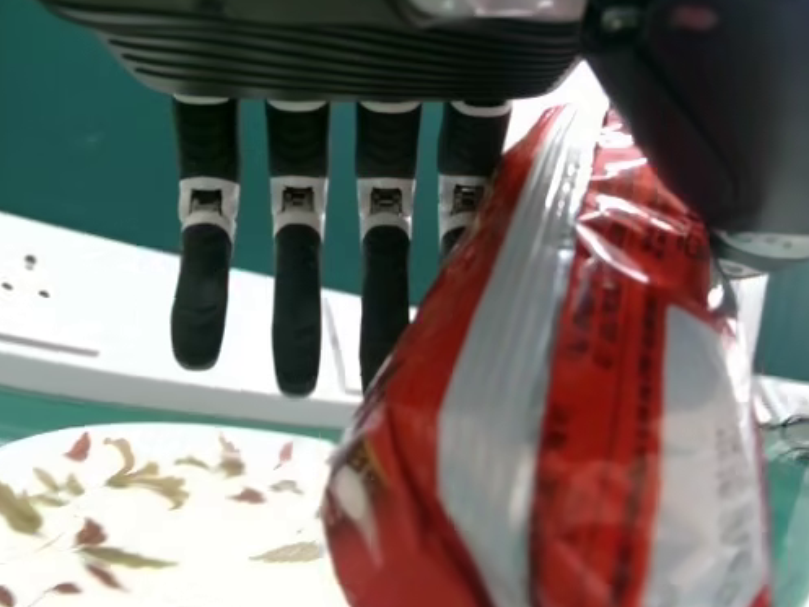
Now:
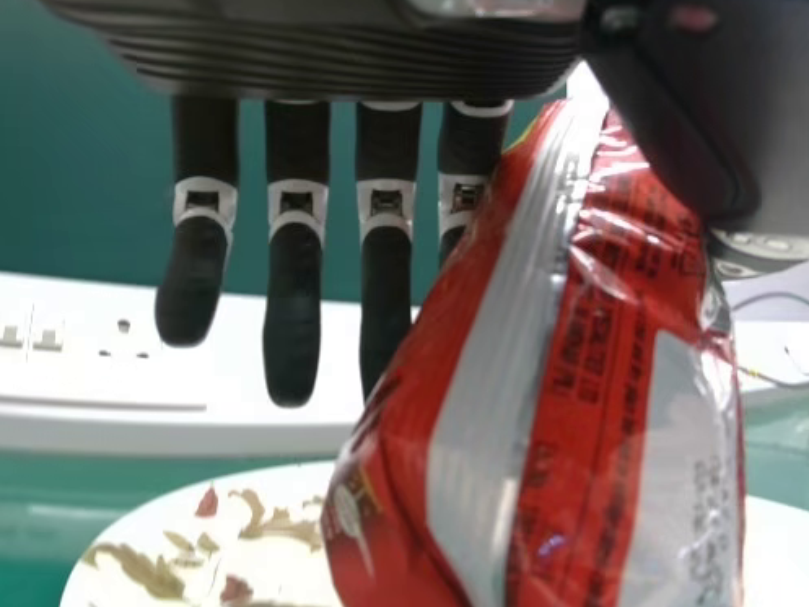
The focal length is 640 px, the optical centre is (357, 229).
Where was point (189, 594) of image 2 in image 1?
[46, 531]
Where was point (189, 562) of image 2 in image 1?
[52, 500]
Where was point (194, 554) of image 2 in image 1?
[59, 493]
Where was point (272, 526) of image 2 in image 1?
[139, 478]
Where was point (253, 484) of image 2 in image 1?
[128, 434]
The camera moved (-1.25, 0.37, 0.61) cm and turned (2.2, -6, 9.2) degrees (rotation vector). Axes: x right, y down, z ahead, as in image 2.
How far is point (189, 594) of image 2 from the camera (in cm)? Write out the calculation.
In image 1: (46, 531)
Lens distortion: too large to triangulate
Estimated depth ≈ 19.1 cm
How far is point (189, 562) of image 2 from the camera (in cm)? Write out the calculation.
In image 1: (52, 500)
Lens distortion: too large to triangulate
Estimated depth ≈ 21.0 cm
